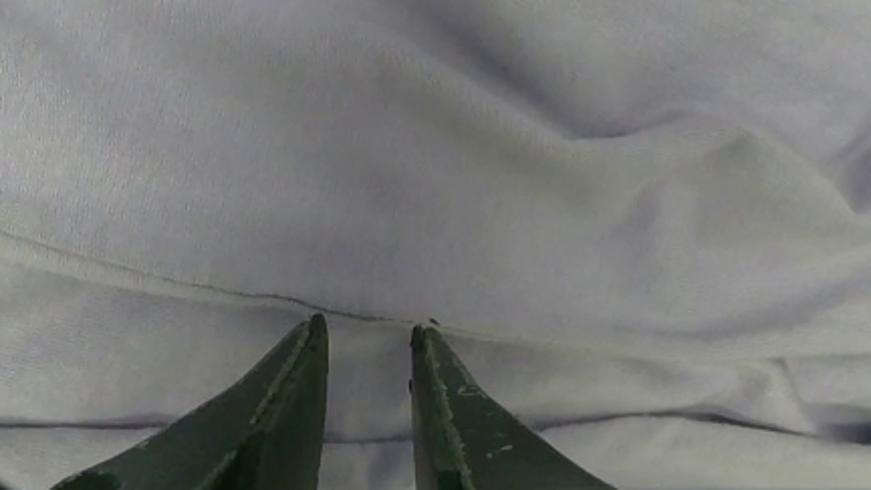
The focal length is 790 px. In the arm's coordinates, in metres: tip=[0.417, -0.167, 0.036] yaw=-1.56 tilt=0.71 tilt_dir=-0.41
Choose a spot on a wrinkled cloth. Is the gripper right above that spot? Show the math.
Wrinkled cloth: pixel (148, 69)
Going straight down, the gripper lands at: (340, 309)
Offset right in the picture ≈ -0.035 m
Offset up in the picture ≈ 0.049 m
Picture right, in the arm's axes = (cos(yaw), sin(yaw)) = (cos(-1.56), sin(-1.56)) = (0.011, -1.000)
Picture up, in the arm's axes = (-sin(yaw), cos(yaw)) = (1.000, 0.011)
Move = offset right × picture right + offset up × picture up = -0.035 × (0.011, -1.000) + 0.049 × (1.000, 0.011) = (0.049, 0.036) m
New position = tip + move = (0.417, -0.167) + (0.049, 0.036) = (0.466, -0.131) m
Distance to move = √(0.049² + 0.036²) = 0.061 m
Lined up (within 0.02 m)? 0.061 ≥ 0.02, so no
